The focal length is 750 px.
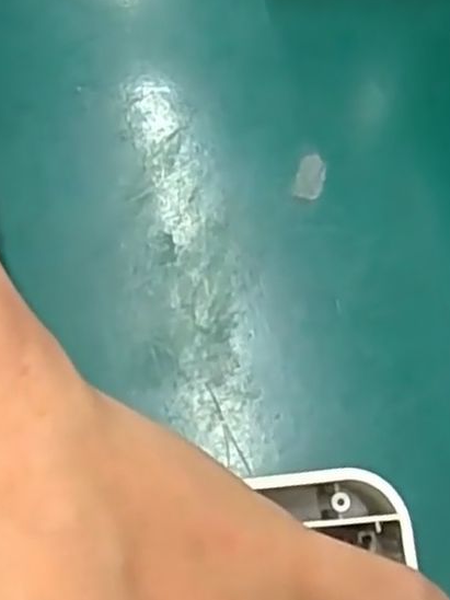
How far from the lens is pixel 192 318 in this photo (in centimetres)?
24.6

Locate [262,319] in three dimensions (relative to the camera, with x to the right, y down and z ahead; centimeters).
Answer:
(1.2, 0.6, 24.6)

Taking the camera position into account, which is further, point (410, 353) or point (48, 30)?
point (48, 30)

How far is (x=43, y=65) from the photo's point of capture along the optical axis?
0.276m

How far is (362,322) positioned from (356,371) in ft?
0.054

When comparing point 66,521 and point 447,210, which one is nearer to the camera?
point 66,521

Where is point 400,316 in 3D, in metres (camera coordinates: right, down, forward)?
(0.057, 0.005, 0.245)

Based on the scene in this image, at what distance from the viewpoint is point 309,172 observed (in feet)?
0.851

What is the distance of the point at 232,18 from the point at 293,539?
0.638ft

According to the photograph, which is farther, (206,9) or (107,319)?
(206,9)

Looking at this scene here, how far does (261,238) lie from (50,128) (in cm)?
8.7

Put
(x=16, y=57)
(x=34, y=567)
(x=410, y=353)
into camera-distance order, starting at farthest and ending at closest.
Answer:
(x=16, y=57) > (x=410, y=353) > (x=34, y=567)

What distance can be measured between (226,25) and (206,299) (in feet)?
0.355

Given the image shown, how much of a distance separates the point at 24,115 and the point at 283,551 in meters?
0.182

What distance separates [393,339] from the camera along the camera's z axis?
243 mm

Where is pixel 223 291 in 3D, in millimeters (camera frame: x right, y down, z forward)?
(0, -3, 248)

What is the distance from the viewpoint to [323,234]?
256mm

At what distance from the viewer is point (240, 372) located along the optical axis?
0.241m

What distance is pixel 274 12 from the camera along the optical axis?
0.931 feet

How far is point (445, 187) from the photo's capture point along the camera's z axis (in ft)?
0.847

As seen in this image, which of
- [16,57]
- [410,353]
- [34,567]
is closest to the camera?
[34,567]

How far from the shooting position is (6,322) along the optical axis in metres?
0.157

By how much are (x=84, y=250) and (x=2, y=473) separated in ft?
0.385
